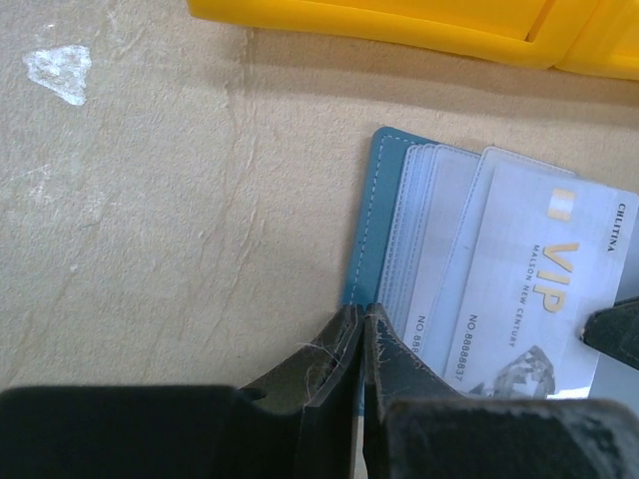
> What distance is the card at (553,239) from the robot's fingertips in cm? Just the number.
8.2
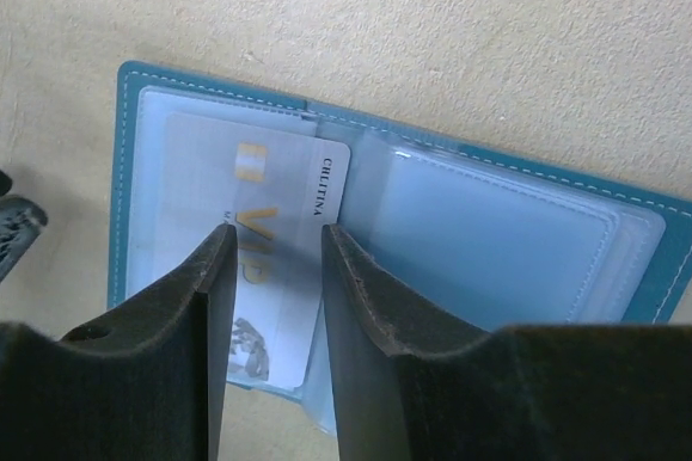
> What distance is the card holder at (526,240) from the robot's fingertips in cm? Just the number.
6.6
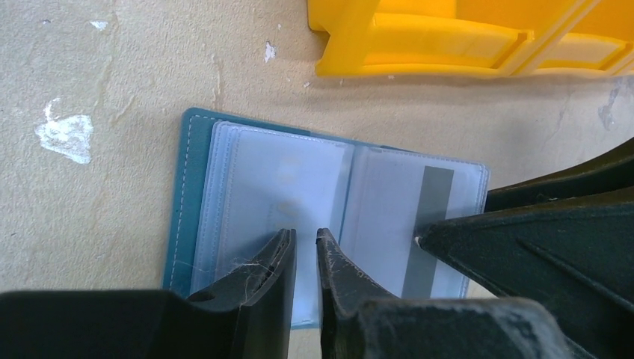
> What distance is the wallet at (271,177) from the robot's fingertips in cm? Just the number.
3.1
